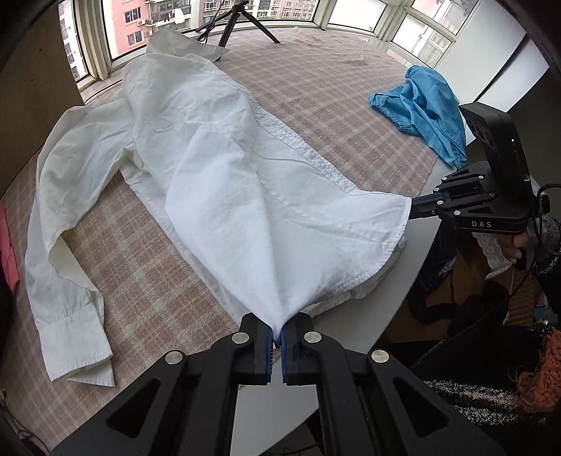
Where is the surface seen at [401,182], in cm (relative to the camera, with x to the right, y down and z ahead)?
(20.5, -9.0, 30.4)

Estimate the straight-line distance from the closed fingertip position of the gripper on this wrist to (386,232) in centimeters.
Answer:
9.7

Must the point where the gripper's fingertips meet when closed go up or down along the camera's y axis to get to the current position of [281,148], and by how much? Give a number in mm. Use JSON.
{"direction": "up", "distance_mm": 146}

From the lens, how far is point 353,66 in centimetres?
46.1

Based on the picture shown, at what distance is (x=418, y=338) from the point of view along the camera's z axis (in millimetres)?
687

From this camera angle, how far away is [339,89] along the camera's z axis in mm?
376

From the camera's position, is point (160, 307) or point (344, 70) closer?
point (160, 307)

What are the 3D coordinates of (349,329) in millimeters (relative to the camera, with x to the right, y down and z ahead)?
(79, 101, 211)

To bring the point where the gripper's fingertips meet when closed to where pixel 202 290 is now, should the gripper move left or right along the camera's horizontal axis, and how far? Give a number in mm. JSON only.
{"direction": "left", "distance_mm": 72}

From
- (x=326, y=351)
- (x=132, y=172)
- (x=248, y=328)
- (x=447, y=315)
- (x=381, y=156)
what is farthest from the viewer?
(x=447, y=315)

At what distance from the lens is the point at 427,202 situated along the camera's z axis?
0.178 m

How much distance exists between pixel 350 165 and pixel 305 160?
82mm

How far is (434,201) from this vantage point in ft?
0.567

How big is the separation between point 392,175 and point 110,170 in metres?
0.410

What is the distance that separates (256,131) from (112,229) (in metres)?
0.214

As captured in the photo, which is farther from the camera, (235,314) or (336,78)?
(336,78)

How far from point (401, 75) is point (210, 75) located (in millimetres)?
766

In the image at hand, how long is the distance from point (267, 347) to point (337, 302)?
0.487ft

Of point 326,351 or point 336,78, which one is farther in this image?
point 336,78

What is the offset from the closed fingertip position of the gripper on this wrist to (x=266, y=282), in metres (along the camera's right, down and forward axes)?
(-0.005, -0.011, -0.021)

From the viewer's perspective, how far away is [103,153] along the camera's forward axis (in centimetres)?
20.3

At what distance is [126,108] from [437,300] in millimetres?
1191

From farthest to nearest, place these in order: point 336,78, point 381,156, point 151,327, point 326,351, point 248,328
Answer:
point 336,78 > point 381,156 > point 151,327 > point 248,328 > point 326,351

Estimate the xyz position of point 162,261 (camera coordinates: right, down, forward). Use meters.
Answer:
(-0.117, 0.025, 0.198)

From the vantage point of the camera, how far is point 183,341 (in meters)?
0.176

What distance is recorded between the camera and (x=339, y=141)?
11.96 inches

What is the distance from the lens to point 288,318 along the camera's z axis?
0.308ft
